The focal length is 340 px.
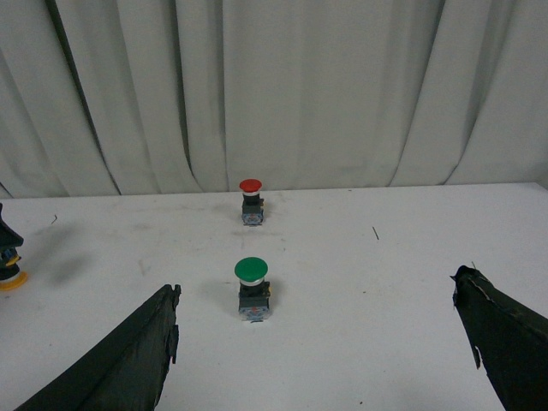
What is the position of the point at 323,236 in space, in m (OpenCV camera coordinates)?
(0.080, 0.046, 0.571)

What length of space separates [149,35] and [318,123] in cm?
31.0

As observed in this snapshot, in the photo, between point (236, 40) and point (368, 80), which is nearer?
point (236, 40)

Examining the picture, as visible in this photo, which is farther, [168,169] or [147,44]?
[168,169]

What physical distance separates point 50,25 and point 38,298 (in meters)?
0.420

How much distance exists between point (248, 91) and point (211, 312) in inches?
14.25

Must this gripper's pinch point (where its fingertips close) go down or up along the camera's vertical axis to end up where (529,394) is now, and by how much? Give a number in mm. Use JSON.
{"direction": "down", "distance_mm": 19}

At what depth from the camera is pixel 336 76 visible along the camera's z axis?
56.5cm

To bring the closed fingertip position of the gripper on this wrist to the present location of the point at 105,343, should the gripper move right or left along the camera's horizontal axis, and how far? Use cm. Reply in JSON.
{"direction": "left", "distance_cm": 4.5}

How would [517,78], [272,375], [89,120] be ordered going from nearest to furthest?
[272,375]
[517,78]
[89,120]

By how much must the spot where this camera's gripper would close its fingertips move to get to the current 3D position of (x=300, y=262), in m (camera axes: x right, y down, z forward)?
(0.031, 0.058, 0.416)

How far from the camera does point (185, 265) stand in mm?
518

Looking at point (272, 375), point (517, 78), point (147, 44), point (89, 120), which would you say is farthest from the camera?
point (89, 120)

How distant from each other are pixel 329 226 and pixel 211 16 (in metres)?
0.384

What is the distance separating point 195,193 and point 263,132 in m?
0.202

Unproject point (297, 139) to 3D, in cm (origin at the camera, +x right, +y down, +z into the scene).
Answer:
(4.2, -13.1, 63.4)

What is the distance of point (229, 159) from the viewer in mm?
658

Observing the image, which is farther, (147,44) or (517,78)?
(517,78)

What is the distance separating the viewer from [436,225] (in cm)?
58.9

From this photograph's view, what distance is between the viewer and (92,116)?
0.599 metres

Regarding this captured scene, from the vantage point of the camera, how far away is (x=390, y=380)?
0.350 m

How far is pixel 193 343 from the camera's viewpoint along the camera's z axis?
0.396 meters

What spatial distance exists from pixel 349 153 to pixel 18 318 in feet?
1.900

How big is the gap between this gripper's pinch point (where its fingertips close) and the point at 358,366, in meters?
0.314

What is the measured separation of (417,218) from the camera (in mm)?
609

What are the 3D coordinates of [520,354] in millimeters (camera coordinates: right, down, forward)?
(56, 33, 77)

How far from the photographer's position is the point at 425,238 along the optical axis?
1.834 ft
